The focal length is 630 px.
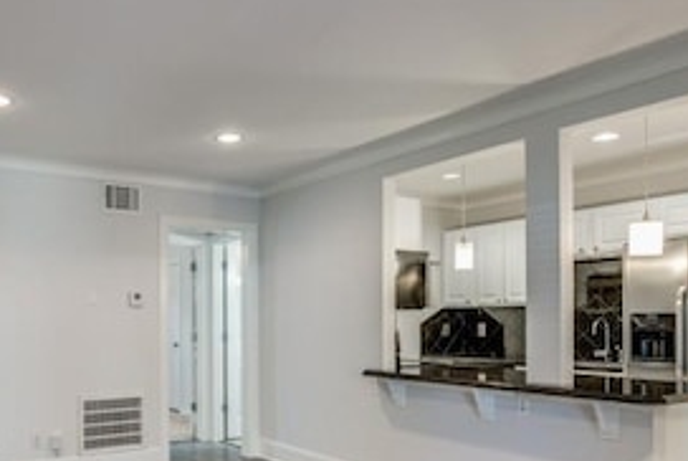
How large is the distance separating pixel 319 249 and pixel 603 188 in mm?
2513

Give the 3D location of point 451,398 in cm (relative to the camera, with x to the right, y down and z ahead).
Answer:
(65, 111, 424)

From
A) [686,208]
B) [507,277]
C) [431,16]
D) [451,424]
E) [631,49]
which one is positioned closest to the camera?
[431,16]

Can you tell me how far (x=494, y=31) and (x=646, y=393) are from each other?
6.17 feet

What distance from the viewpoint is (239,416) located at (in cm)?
648

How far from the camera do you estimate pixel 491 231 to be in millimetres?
6601

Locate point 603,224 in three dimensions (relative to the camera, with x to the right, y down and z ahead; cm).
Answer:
(195, 2, 570)

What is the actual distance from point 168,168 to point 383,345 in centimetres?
219

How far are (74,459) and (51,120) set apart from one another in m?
2.61

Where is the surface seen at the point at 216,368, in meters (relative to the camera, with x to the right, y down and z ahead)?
(-1.37, 1.48, 6.45)

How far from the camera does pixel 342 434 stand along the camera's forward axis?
488 cm

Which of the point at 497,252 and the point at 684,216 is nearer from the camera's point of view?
the point at 684,216

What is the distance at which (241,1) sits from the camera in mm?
2589

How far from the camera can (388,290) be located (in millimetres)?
4746

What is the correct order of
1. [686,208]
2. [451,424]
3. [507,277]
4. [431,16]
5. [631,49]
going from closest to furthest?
[431,16] → [631,49] → [451,424] → [686,208] → [507,277]

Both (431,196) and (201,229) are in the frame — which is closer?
(201,229)

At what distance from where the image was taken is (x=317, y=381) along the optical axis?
203 inches

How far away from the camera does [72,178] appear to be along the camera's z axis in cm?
479

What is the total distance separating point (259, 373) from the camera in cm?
566

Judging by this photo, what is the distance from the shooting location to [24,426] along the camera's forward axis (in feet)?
14.0

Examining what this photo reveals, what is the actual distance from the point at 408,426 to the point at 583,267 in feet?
7.07

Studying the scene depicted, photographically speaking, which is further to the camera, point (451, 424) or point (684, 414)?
point (451, 424)

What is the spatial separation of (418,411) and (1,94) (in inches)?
130
